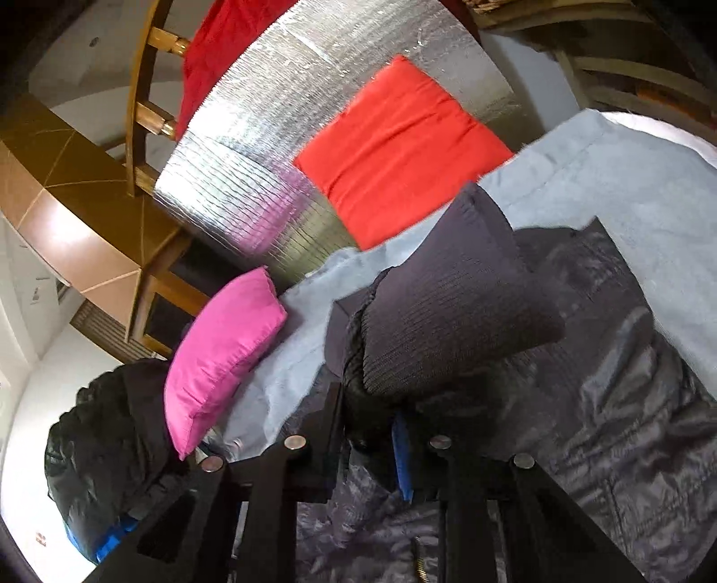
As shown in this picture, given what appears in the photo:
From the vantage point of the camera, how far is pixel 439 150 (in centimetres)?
45.0

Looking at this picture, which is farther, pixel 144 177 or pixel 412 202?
pixel 144 177

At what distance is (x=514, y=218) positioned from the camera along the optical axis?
0.300m

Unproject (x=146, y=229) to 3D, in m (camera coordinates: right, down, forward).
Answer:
(-0.682, -0.270, 0.644)

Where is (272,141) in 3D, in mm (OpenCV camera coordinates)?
(-233, -450, 586)

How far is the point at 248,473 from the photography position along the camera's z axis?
0.211 ft

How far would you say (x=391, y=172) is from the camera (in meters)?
0.503

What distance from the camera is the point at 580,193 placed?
232 millimetres

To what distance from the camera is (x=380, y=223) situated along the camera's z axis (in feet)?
1.732

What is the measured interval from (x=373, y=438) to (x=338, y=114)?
0.708 metres

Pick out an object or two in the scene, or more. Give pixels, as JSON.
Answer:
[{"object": "ribbed knit cuff", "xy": [453, 314]}, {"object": "jacket", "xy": [628, 404]}]

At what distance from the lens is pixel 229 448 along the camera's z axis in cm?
52.4

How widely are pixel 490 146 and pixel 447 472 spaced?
21.96 inches

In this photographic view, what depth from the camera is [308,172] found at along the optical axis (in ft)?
2.025

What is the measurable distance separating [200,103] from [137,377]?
75.6 cm

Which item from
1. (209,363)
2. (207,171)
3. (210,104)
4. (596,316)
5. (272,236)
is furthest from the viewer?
(272,236)

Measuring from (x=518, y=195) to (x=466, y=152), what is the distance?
0.189 m

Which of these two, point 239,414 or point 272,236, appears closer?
point 239,414
